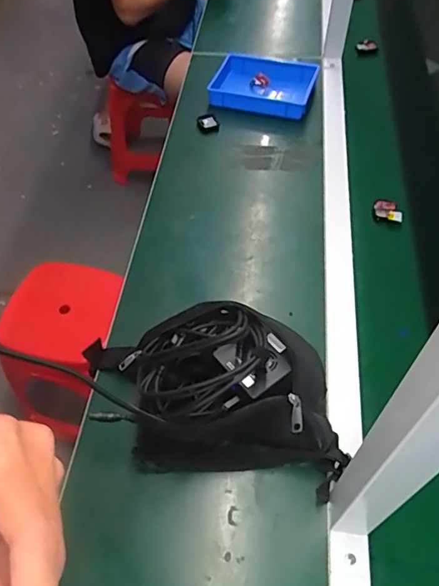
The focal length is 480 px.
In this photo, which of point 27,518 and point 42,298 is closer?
point 27,518

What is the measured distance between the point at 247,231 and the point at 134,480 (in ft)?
1.382

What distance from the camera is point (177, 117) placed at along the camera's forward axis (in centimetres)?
95.7

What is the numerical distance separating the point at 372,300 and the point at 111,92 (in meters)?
1.369

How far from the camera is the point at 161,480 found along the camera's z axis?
0.533 m

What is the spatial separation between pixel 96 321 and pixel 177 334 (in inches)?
21.17

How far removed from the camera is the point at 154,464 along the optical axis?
540 mm

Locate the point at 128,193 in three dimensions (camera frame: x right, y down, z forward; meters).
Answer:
(-0.347, -0.374, 1.846)

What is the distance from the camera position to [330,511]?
51.8 centimetres

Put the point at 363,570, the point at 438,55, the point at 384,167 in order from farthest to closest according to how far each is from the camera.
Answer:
the point at 438,55
the point at 384,167
the point at 363,570

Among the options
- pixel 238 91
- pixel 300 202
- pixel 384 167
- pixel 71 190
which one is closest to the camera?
pixel 300 202

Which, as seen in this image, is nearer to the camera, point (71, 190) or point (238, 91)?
point (238, 91)

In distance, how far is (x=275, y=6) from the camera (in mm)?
1373

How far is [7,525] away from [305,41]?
4.423 ft

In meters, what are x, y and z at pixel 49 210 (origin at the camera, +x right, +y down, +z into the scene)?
(-0.654, -0.315, 1.861)

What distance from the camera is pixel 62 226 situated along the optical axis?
6.044 ft

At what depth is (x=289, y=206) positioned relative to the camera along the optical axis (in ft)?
2.654

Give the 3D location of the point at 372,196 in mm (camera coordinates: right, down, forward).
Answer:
(253, -159, 816)

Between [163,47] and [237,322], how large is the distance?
3.992 feet

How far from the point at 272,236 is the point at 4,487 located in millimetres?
656

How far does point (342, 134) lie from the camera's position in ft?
3.006

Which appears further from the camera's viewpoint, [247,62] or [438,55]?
[438,55]

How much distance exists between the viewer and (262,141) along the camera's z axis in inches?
36.74
